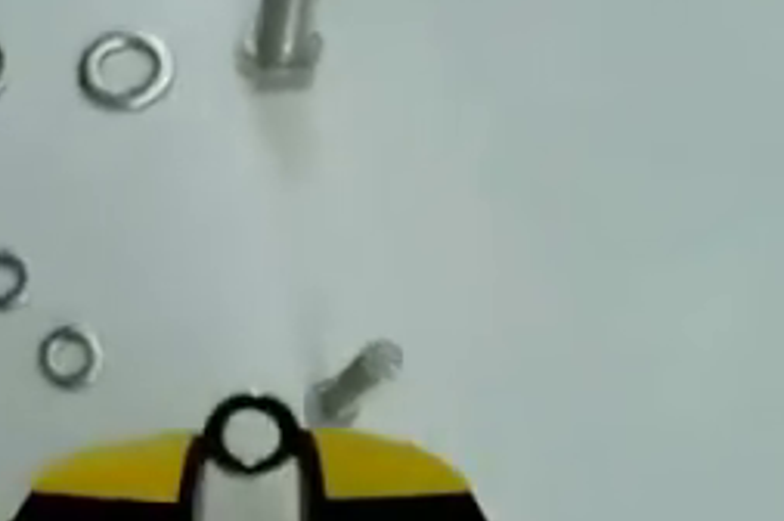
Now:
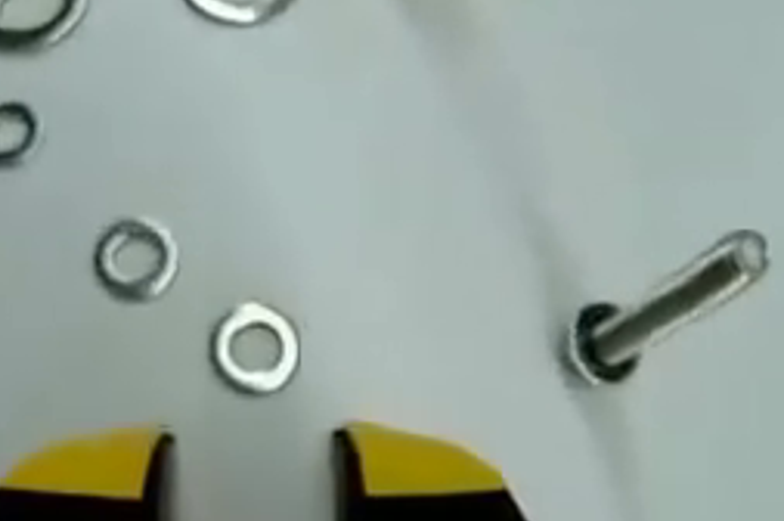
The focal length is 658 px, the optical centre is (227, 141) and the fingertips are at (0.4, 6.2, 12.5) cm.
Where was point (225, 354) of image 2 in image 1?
[50, 359]
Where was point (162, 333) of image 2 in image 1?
[12, 337]
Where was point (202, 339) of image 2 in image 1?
[38, 346]
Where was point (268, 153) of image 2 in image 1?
[112, 217]
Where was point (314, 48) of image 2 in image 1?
[171, 138]
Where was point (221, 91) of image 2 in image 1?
[92, 166]
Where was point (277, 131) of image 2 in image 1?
[123, 201]
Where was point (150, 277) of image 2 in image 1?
[11, 295]
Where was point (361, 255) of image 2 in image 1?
[162, 306]
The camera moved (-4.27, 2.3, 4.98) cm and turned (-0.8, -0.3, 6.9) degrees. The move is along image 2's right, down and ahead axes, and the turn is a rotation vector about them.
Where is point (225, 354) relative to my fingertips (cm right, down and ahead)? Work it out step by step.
Match in image 1: (50, 359)
Lens distortion: too large to triangulate
Depth ~ 13.4 cm
Right of the camera ~ 0.0 cm
Down from the camera ~ 4.5 cm
From the fingertips = (right, down, depth) - fingertips = (0.0, 4.5, 13.4) - (0.4, 6.2, 12.5) = (-0.4, -1.7, 0.9) cm
Between the fingers? maybe
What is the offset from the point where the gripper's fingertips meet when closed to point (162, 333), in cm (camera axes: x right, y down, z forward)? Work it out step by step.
Match in image 1: (12, 337)
Lens distortion: too large to triangulate
Depth ~ 13.8 cm
Right of the camera ~ -1.4 cm
Down from the camera ~ 4.2 cm
From the fingertips = (right, down, depth) - fingertips = (-1.4, 4.2, 13.8) - (0.4, 6.2, 12.5) = (-1.8, -2.0, 1.3) cm
Between the fingers? no
